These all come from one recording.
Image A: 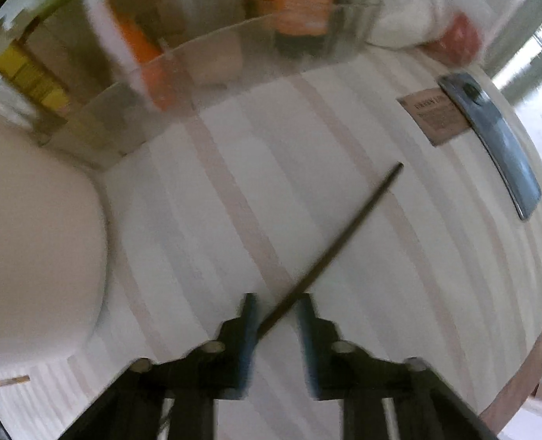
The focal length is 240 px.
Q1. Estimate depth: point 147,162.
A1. The depth is 7.7 in.

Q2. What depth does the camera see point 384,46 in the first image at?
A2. The camera is 8.9 in from point 384,46 in the first image.

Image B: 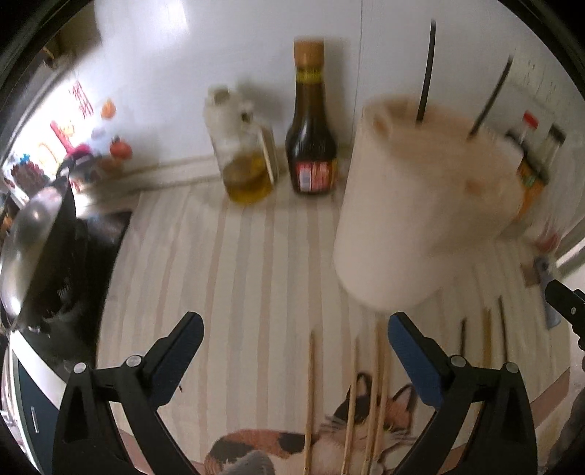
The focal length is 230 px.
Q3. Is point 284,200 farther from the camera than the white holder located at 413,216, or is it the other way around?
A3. The farther one is point 284,200.

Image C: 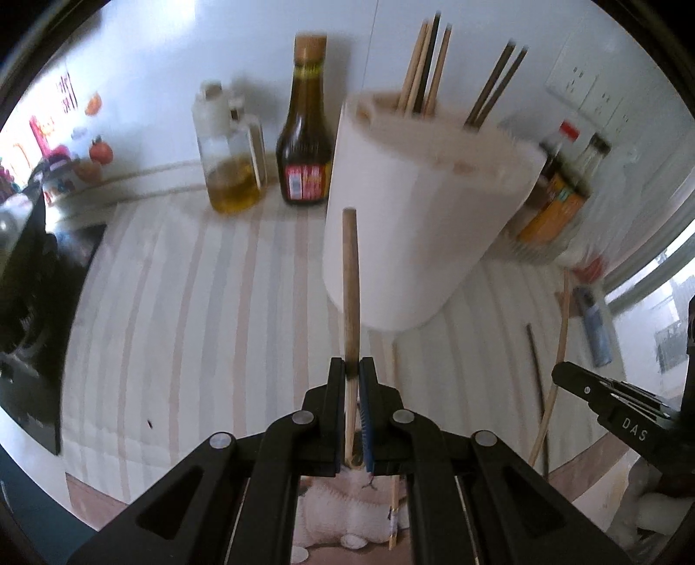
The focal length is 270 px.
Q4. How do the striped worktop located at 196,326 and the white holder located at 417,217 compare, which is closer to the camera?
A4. the white holder

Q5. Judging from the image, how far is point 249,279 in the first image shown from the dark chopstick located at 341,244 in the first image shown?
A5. roughly 2.8 in

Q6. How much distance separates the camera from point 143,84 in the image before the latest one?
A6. It's about 8.2 in away.

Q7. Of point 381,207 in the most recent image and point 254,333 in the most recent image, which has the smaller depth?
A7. Point 381,207 in the most recent image is nearer.

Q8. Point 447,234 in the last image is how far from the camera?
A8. About 5.9 in from the camera.

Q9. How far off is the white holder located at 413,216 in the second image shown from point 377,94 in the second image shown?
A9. roughly 9.6 in

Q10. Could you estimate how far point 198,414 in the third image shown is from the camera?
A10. 8.6 in from the camera.

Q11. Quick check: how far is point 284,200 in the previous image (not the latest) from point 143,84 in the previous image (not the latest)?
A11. 12.0 in

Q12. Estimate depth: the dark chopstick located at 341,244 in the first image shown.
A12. About 6.8 in from the camera.

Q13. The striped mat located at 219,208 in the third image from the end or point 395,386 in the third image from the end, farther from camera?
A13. The striped mat located at 219,208 in the third image from the end is deeper.

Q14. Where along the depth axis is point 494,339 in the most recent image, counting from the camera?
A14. Around 11.8 in.

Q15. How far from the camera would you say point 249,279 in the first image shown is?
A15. Somewhere near 6.6 in.

